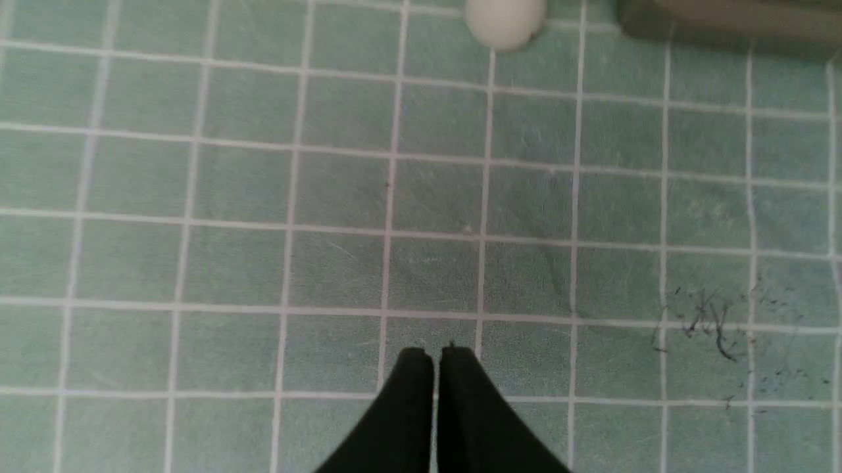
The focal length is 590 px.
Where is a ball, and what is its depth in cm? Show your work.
Position in the image: (505, 23)
Opposite edges: (468, 26), (543, 26)
Size in pixels = 543 − 468 = 75 px
Physical size ≈ 3.8 cm
Depth = focal length × physical size / size in pixels = 590 × 3.8 / 75 = 29.9 cm
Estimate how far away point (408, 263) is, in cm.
29.3
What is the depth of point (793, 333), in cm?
31.6
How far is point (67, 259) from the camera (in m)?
0.271
